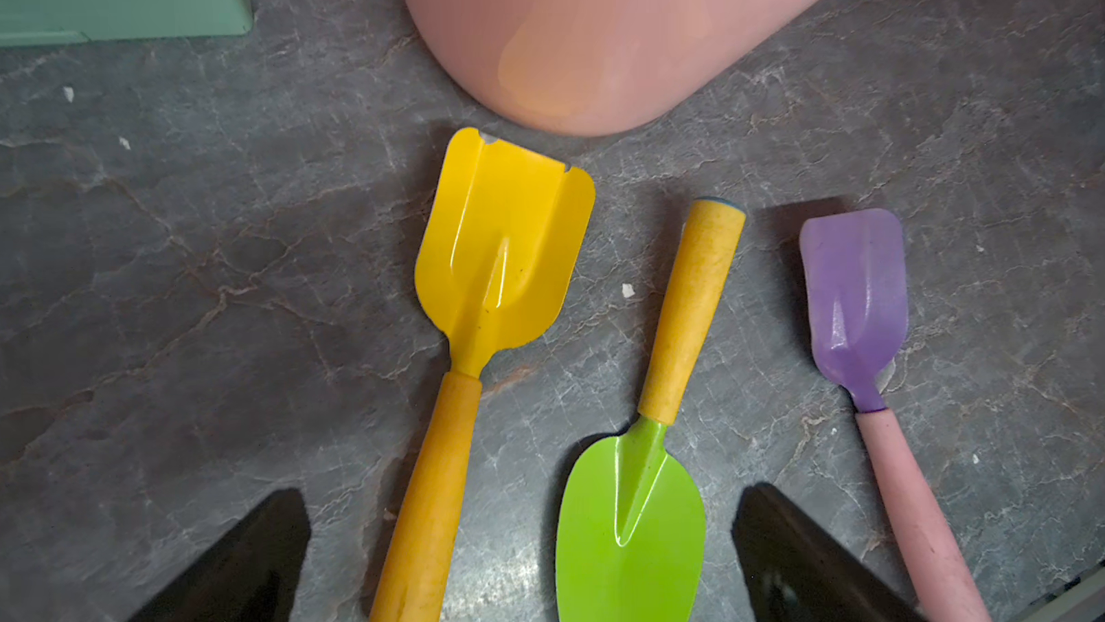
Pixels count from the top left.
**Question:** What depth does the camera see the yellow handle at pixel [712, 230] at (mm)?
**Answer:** Roughly 216 mm

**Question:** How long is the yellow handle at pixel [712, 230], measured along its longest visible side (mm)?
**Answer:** Roughly 100 mm

